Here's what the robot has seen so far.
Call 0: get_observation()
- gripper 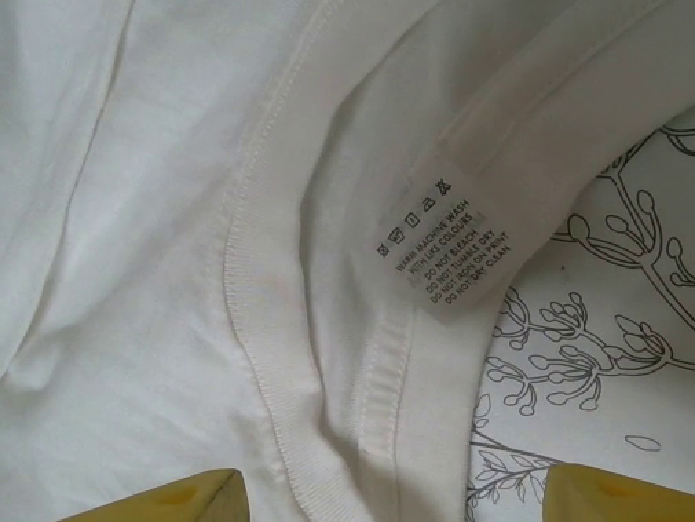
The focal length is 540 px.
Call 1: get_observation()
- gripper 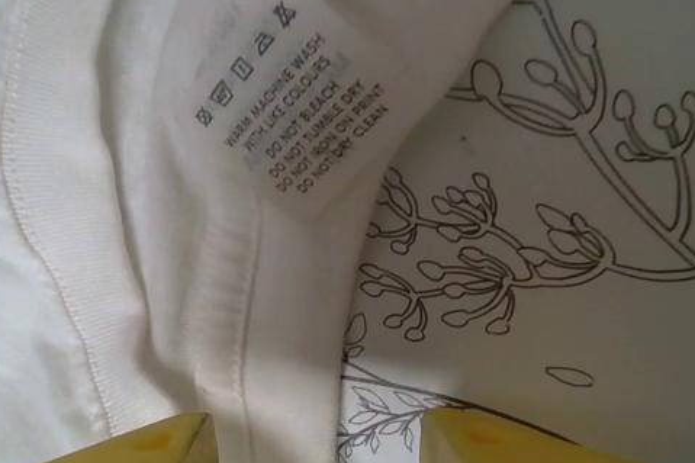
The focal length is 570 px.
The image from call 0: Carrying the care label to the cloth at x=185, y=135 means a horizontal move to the left in the frame.
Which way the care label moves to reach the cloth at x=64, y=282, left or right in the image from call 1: left.
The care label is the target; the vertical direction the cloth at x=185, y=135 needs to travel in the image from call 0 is down.
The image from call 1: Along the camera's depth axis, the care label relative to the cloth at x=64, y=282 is closer.
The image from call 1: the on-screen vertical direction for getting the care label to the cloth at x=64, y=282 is down
